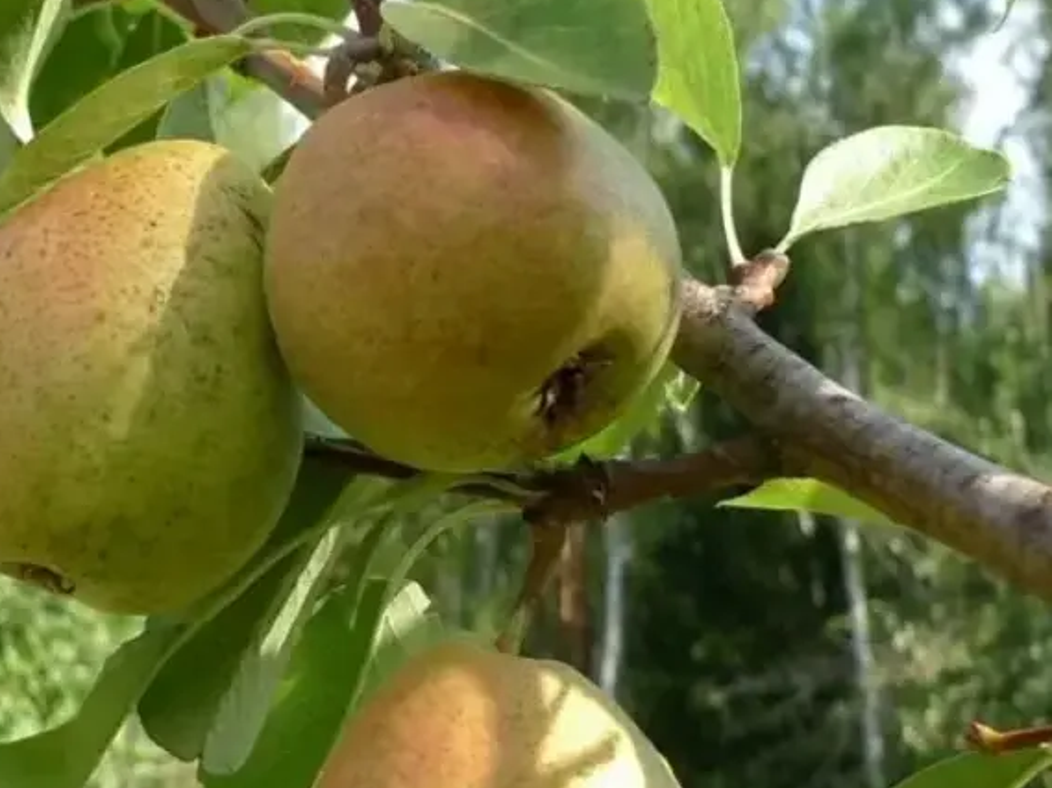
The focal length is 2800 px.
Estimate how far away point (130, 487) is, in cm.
39.9
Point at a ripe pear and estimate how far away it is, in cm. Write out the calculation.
Position in the image: (111, 385)
Edges: (63, 592), (167, 141)
Apparent size = sqrt((167 - 63)**2 + (592 - 141)**2) = 463 px
True size ~ 6.7 cm
Distance from the camera = focal length * true size / apparent size = 2800 * 6.7 / 463 = 40.5 cm
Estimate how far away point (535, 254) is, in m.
0.393
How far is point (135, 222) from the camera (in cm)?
41.6
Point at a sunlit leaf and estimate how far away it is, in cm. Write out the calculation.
Position in the image: (537, 23)
Edges: (387, 2), (653, 41)
Apparent size = sqrt((653 - 387)**2 + (41 - 2)**2) = 269 px
True size ~ 3.9 cm
Distance from the camera = focal length * true size / apparent size = 2800 * 3.9 / 269 = 40.6 cm
